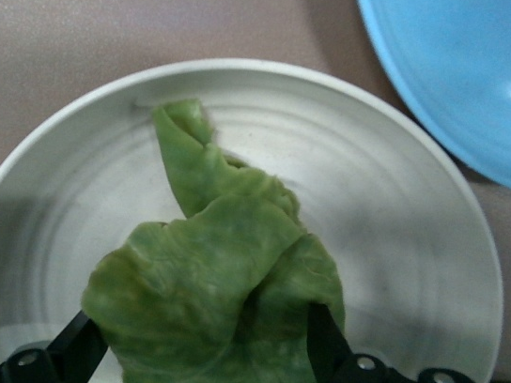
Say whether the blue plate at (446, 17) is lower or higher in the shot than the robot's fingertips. Higher
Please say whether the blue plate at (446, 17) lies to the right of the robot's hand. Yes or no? Yes
